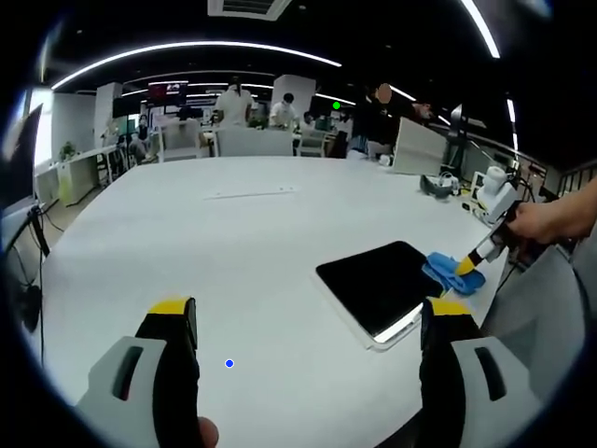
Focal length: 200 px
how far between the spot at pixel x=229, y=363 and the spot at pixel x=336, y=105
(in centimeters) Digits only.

559.8

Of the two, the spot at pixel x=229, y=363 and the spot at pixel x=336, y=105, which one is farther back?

spot at pixel x=336, y=105

